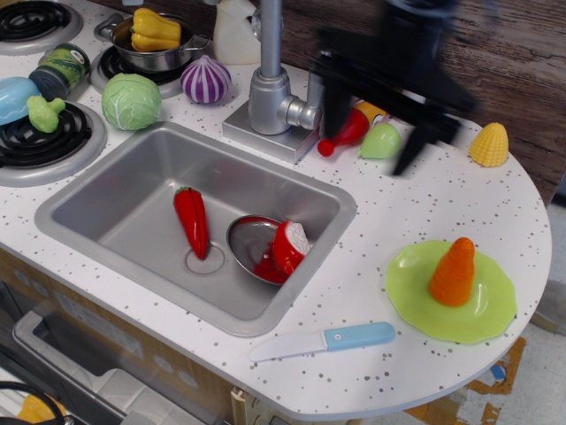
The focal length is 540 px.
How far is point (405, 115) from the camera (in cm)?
31.9
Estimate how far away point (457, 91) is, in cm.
30.0
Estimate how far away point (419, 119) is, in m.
0.309
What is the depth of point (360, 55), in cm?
30.9
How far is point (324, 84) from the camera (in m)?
0.327
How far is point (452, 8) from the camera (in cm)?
26.7
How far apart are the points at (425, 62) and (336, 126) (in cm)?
7.9
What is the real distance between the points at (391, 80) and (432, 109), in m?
0.030
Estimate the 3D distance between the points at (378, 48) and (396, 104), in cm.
3.8
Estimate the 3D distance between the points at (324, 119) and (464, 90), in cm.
8.8
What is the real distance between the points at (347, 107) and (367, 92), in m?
0.036
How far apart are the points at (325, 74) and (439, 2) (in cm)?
8.1
